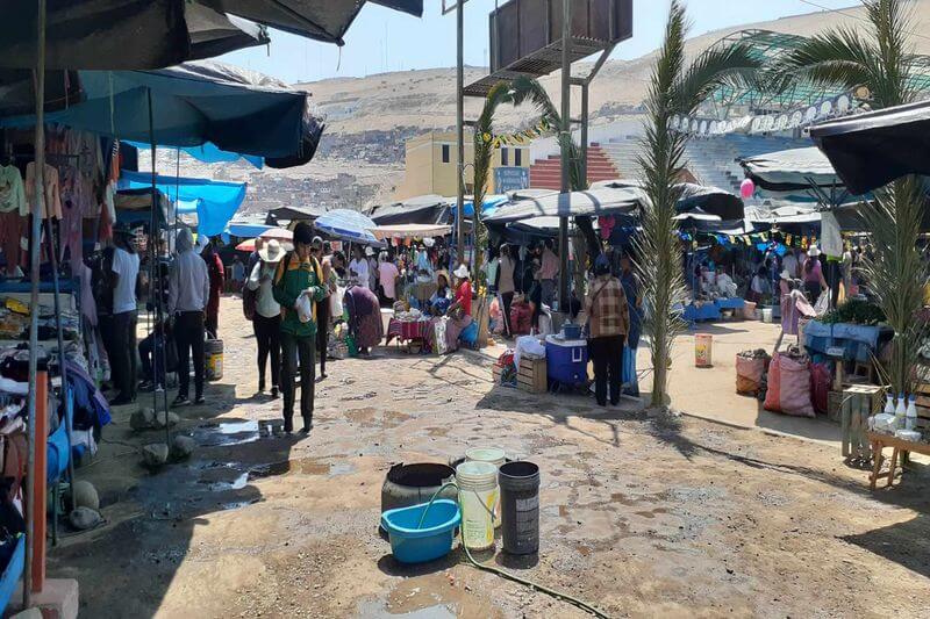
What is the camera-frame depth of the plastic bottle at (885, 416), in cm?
544.5
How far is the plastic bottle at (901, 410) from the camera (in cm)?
544.1
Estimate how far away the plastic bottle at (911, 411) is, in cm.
538.7
